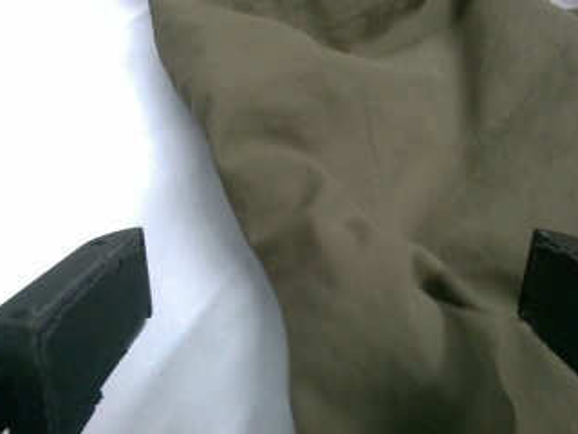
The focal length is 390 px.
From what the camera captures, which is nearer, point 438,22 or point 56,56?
point 56,56

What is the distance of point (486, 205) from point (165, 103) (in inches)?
6.16

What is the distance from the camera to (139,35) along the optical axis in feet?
0.669

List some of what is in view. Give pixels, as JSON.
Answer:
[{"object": "olive cloth", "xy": [421, 181]}]

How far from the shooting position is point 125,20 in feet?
0.679

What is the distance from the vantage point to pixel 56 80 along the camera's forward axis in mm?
181

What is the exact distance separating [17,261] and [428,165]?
17.4 cm

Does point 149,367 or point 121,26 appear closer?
point 149,367

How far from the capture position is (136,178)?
16.4cm

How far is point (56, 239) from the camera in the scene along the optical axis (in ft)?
0.477

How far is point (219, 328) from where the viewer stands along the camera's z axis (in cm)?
13.9

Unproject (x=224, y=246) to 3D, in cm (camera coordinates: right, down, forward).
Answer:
(-2.4, 1.1, 14.6)

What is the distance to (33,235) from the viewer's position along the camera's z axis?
145 millimetres

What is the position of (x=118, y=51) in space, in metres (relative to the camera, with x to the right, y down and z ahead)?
(-0.085, -0.082, 0.196)

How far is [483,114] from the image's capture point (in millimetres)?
206

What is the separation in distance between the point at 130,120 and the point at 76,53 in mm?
49

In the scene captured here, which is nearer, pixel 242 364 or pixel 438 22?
pixel 242 364

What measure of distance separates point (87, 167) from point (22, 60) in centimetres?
6.9
